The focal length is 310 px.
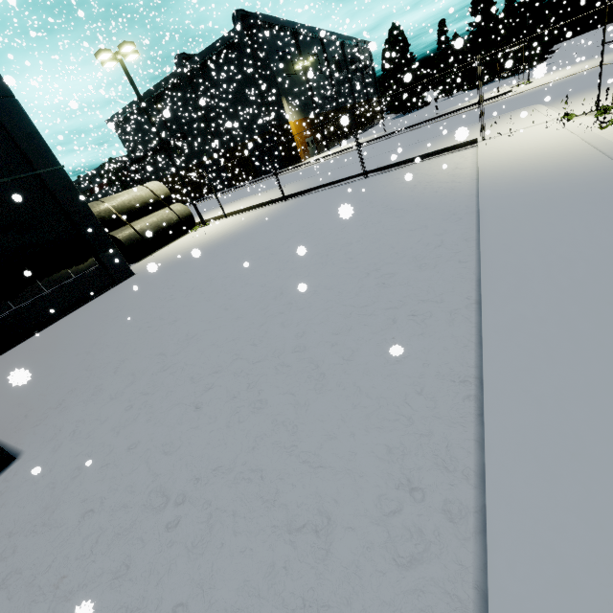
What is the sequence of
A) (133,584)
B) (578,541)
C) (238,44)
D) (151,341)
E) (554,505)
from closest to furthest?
1. (578,541)
2. (554,505)
3. (133,584)
4. (151,341)
5. (238,44)

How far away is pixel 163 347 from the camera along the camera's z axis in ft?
21.7

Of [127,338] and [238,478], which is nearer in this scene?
[238,478]

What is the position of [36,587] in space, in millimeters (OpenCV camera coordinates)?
(-2579, 2689, 2932)

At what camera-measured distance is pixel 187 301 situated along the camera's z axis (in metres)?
8.69

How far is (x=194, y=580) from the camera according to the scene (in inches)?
99.2

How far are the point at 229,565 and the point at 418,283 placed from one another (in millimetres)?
4530

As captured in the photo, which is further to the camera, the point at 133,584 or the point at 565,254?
the point at 565,254

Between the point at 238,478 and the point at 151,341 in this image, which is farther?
the point at 151,341

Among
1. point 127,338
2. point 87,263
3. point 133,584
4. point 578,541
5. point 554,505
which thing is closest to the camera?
point 578,541

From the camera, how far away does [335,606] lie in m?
2.08

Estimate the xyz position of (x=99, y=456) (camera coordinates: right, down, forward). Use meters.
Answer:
(-2.88, 2.08, 4.26)

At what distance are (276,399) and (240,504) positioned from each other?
4.18ft

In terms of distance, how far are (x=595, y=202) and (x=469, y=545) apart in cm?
598

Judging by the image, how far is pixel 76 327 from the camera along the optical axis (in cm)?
1041

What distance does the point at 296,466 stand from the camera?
3.08 m

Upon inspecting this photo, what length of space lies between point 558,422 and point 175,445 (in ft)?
13.3

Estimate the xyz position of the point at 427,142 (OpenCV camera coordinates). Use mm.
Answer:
(7060, -9572, 17859)

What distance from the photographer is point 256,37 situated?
115 feet

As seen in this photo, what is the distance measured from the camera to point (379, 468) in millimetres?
2775

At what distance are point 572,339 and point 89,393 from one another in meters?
7.61

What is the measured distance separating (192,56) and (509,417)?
2114 inches

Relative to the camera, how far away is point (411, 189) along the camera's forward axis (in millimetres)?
10750
